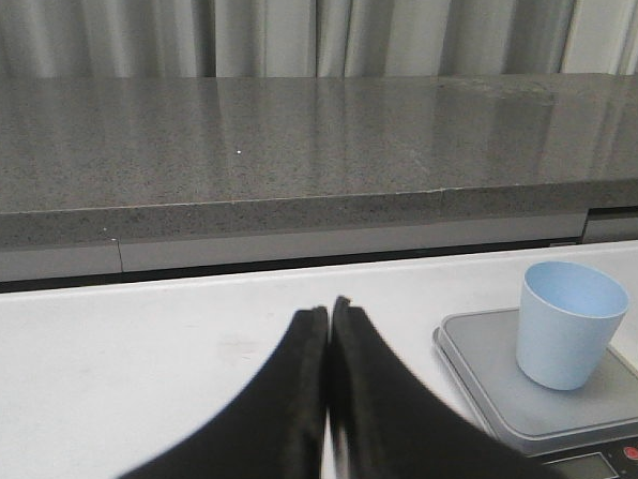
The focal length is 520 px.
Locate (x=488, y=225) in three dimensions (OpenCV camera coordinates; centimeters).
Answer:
(21.7, -1.8, 66.9)

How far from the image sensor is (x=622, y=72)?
1237mm

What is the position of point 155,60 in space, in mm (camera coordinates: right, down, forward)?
(-344, -377, 1107)

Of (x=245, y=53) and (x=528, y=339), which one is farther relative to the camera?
(x=245, y=53)

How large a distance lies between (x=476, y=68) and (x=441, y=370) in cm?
94.1

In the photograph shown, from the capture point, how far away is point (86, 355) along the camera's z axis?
49.9 cm

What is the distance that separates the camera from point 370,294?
23.34 inches

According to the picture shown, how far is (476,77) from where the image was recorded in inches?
46.34

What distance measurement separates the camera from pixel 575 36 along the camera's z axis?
3.938ft

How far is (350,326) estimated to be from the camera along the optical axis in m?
0.106

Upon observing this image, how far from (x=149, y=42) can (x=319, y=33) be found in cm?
35.4

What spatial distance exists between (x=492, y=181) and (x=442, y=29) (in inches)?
25.36

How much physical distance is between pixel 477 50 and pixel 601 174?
64.7 centimetres

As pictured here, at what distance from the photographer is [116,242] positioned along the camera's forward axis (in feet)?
1.901

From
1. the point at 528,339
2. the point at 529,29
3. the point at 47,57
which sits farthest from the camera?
the point at 529,29

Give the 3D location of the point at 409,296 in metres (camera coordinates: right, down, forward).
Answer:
(0.102, 0.064, 0.591)

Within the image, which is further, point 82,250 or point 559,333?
point 82,250

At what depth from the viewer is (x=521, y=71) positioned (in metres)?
1.243

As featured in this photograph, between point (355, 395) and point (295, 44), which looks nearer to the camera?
point (355, 395)

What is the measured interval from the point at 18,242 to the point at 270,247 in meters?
0.262

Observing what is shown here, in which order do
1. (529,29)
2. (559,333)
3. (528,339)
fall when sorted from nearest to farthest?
(559,333) → (528,339) → (529,29)

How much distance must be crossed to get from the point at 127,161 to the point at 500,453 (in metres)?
0.671

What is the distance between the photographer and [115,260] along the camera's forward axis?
0.592 meters
